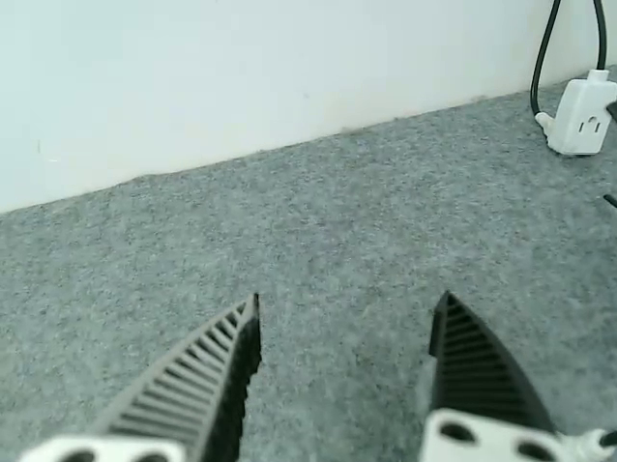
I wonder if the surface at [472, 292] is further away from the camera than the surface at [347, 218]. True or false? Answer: false
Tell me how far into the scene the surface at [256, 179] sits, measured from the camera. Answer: roughly 371 millimetres
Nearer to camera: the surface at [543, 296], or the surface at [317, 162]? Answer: the surface at [543, 296]
